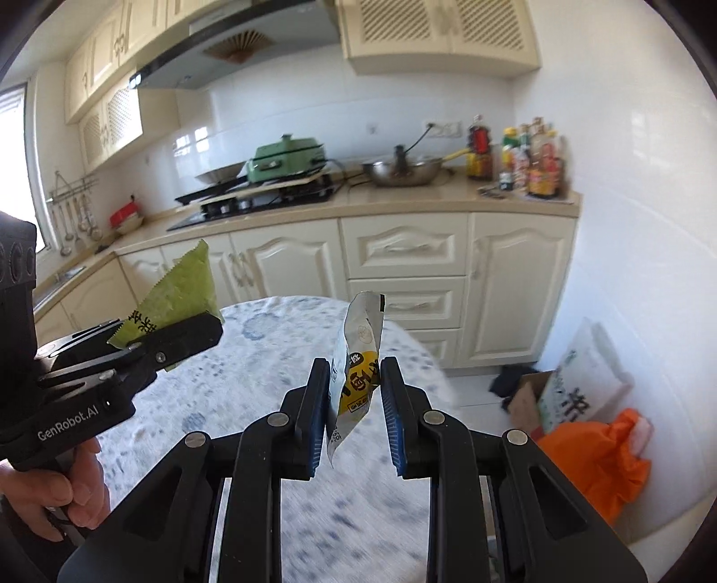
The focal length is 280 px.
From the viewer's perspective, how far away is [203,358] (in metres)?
0.411

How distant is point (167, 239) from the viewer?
95.0 cm

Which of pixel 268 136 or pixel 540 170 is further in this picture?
pixel 268 136

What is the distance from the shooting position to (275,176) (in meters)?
0.867

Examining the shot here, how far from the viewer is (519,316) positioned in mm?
919

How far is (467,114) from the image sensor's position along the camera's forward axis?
1.011 metres

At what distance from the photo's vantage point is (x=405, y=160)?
760 mm

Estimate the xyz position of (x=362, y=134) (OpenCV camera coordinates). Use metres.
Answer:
(0.050, -0.752, 1.148)

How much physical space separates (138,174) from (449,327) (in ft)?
6.898

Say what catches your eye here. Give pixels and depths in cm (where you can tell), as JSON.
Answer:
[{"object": "orange bag", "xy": [601, 457]}, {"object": "cardboard box", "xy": [529, 398], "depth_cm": 77.6}, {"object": "silver-and-yellow sachet", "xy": [358, 358], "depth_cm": 10.2}, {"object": "white printed sack", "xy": [582, 381], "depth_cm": 53.3}]

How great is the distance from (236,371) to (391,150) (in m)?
1.173

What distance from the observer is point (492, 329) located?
0.967 m

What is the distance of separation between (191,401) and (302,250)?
0.643 meters

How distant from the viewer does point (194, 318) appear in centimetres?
15.9

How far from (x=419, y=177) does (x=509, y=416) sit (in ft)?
3.254

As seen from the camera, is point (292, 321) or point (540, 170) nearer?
point (292, 321)

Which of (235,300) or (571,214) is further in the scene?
(235,300)

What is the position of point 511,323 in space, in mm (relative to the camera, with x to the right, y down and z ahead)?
(616, 109, 939)
